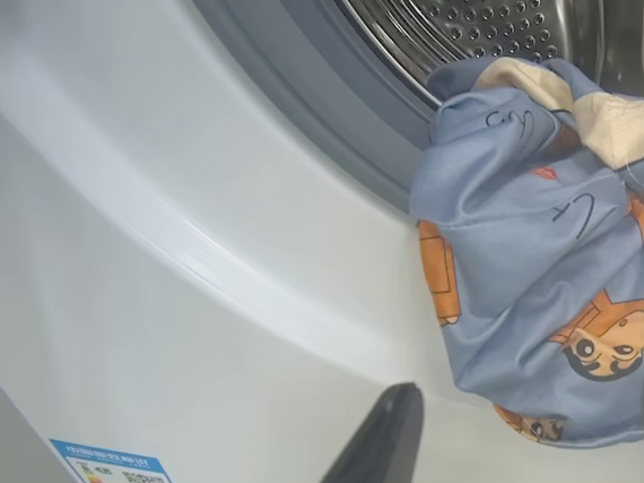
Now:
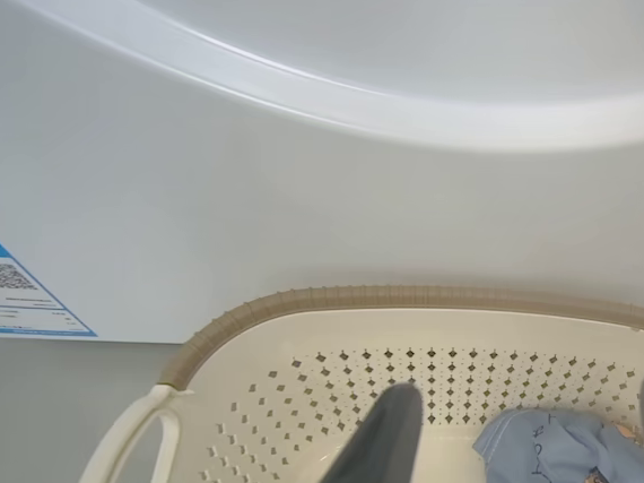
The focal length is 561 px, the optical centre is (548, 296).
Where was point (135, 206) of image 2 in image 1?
[279, 445]
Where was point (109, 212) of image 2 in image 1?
[256, 447]
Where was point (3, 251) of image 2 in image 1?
[160, 468]
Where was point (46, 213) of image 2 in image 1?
[206, 443]
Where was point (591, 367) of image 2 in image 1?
out of view
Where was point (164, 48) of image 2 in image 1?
[338, 342]
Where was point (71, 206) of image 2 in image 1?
[228, 441]
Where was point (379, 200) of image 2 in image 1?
[481, 453]
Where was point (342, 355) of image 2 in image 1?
out of view
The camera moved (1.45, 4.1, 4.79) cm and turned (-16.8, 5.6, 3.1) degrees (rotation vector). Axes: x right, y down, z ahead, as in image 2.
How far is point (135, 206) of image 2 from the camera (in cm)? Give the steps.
Same point in image 1: (279, 445)
Lens distortion: too large to triangulate
Depth ≈ 24.5 cm
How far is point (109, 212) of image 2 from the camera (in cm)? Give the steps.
Same point in image 1: (256, 447)
Lens distortion: too large to triangulate
Depth ≈ 24.8 cm
